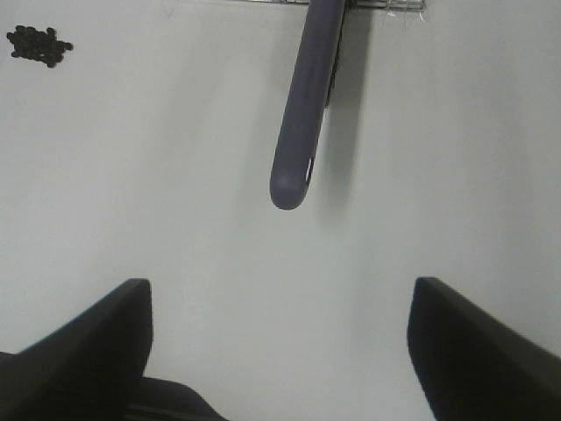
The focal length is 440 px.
(1) Should you shift left or right to be lined up with the brush handle located at <293, 164>?
Solution: right
(2) From where this photo was taken, how far away is the brush handle located at <293, 164>?
Solution: ~11.7 inches
